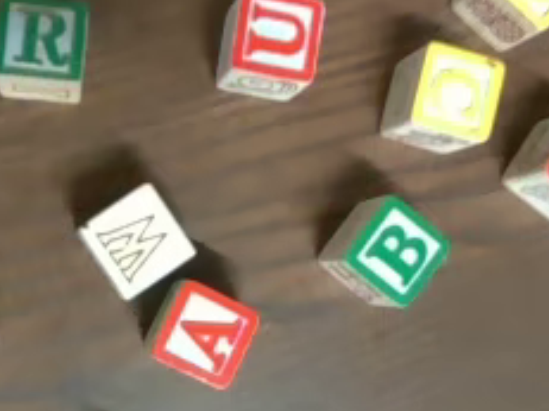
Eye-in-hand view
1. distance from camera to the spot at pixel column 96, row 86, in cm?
29
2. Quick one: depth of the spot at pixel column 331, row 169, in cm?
31
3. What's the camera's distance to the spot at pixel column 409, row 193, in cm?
32
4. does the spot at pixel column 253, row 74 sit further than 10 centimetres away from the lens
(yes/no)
Yes.
